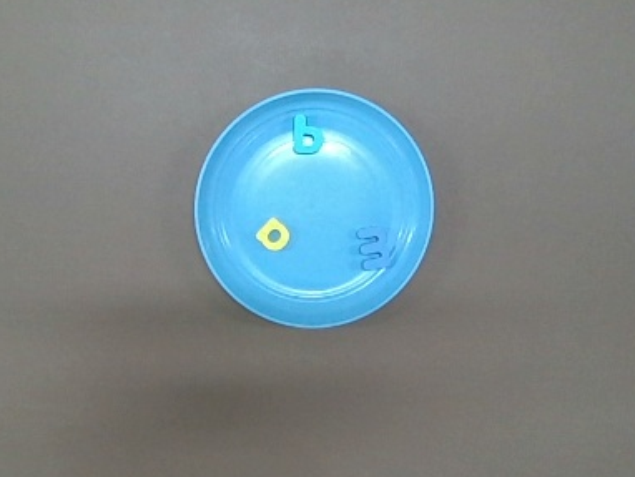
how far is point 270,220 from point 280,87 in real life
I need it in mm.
111 mm
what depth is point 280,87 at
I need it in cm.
54.4 cm
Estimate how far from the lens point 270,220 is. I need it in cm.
54.8 cm
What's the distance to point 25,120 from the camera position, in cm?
52.8 cm
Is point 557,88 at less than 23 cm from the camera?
No
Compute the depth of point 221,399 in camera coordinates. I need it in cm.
57.0 cm
